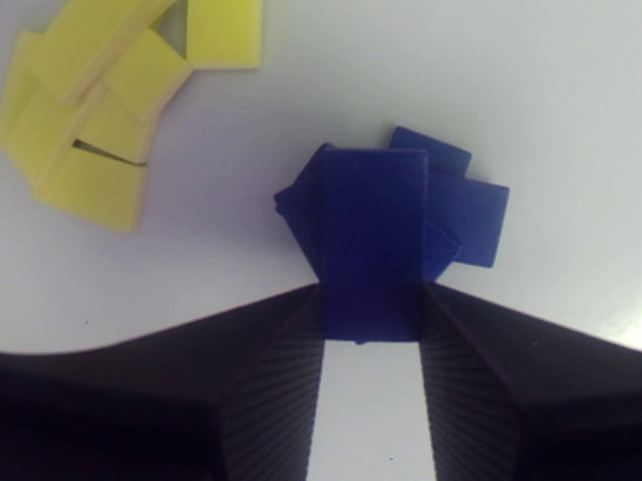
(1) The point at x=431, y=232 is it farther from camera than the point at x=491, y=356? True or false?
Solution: True.
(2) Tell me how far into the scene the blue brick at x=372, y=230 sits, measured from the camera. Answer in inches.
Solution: 4.9 inches.
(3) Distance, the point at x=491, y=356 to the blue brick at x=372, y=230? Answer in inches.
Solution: 2.2 inches.
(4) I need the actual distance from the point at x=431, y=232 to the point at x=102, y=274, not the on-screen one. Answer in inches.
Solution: 4.1 inches.
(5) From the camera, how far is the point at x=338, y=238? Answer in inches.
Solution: 4.9 inches.
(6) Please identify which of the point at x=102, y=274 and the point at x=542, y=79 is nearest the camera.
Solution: The point at x=542, y=79.
